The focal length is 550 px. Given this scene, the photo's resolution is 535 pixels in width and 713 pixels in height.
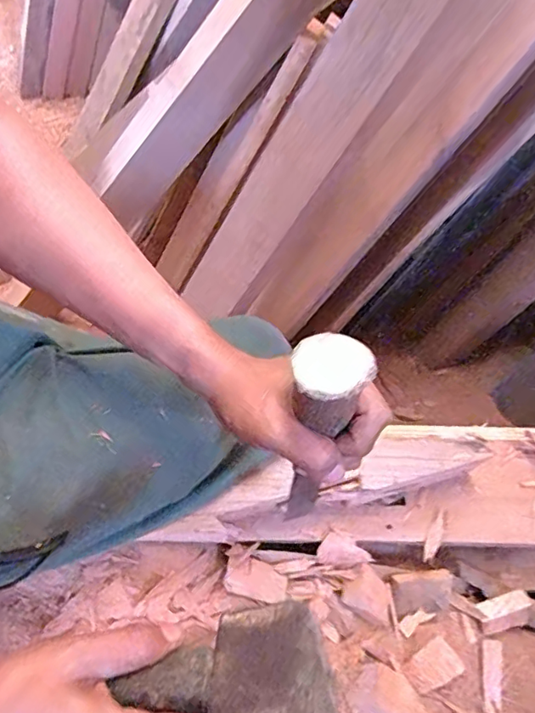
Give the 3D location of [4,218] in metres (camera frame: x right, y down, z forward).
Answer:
(-0.171, -0.086, 0.351)

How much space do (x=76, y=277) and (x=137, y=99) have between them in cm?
114.3

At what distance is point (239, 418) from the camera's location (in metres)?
0.335

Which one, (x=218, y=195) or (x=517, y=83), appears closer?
(x=517, y=83)

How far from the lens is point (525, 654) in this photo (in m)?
0.657

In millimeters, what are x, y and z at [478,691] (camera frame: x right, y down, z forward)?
(239, 385, 611)

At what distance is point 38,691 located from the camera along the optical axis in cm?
22.9

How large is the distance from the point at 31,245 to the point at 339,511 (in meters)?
0.423

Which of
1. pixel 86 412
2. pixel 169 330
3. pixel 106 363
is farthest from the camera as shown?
pixel 106 363

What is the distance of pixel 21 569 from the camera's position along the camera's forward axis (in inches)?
15.55

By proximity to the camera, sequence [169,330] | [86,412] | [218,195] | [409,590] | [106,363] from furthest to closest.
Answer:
[218,195], [409,590], [106,363], [86,412], [169,330]

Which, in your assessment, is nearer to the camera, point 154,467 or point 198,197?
point 154,467

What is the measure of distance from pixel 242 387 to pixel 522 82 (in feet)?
3.250

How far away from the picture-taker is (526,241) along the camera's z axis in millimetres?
1173

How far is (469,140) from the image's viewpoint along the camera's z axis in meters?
1.237

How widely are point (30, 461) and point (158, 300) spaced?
0.156 metres

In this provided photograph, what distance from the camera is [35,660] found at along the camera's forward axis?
0.778ft

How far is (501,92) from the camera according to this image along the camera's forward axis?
117.4 cm

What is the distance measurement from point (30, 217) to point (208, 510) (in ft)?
1.036

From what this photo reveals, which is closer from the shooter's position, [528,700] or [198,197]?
[528,700]

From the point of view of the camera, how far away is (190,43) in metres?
1.426

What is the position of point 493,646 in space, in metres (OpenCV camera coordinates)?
(0.264, 0.345, 0.640)

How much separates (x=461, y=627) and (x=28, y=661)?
0.553 m
